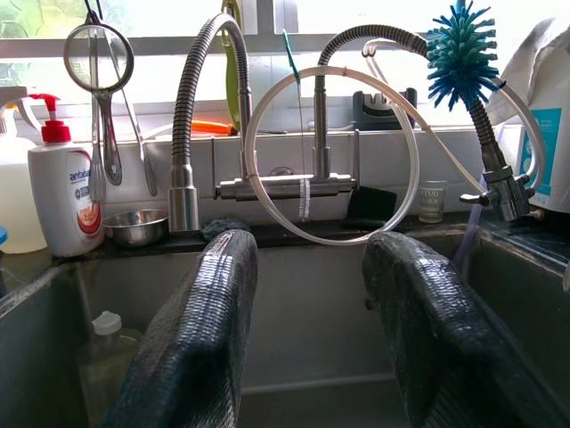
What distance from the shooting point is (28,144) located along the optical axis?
1.450 feet

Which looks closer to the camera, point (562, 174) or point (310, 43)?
point (562, 174)

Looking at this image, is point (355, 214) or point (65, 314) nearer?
point (65, 314)

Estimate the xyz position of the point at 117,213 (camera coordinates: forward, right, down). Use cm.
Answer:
(49.5, -24.0, -0.2)

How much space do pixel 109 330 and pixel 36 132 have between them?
264 millimetres

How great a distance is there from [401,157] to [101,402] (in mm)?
509

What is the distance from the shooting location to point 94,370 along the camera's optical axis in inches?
16.36

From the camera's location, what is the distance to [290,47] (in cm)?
48.3

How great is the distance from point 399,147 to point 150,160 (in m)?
0.354

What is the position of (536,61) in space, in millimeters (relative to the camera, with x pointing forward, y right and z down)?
(415, 293, -180)

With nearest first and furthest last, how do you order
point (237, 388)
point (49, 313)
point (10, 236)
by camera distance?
point (237, 388) → point (49, 313) → point (10, 236)

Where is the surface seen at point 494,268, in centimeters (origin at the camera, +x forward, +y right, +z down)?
(44.3, 25.9, 6.8)

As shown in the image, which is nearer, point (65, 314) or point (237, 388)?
point (237, 388)

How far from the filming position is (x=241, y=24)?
18.84 inches

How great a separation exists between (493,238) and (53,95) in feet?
1.877

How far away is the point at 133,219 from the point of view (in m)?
0.485

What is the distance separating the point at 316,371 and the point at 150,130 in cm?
43.9

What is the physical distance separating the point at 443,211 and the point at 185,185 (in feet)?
1.261

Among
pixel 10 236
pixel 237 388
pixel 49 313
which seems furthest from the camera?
pixel 10 236

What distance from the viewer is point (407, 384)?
0.243ft

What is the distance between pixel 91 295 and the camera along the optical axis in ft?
1.511

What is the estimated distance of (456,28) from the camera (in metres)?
0.319

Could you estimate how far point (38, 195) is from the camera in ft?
1.376
